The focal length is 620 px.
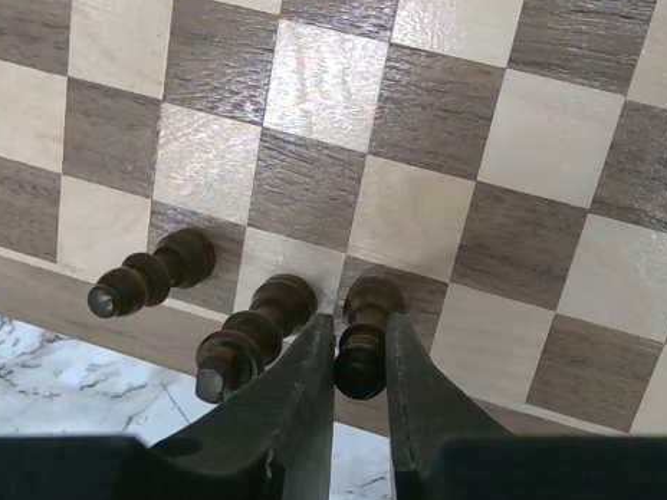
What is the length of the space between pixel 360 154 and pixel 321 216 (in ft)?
0.070

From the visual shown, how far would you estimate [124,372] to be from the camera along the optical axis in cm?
24.5

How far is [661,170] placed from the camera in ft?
0.493

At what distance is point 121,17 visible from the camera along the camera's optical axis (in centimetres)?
17.9

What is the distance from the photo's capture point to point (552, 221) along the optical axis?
16.1cm

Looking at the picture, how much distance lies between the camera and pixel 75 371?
0.823ft

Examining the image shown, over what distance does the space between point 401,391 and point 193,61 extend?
0.121 m

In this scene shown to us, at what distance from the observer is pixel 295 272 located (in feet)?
0.611

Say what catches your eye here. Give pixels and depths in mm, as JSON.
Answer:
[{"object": "board", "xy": [523, 142], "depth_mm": 158}]

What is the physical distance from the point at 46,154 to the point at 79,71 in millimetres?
29

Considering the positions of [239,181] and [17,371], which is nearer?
[239,181]

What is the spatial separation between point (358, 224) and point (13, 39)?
0.378ft

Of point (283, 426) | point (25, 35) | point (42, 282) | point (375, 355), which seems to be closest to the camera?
point (283, 426)

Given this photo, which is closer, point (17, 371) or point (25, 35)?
point (25, 35)

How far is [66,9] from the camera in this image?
0.600ft

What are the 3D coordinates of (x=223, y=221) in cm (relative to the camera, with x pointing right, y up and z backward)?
(-3.2, 0.8, -18.8)

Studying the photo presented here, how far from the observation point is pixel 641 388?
167mm

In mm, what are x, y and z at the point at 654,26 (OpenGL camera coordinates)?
(77, 54, -142)
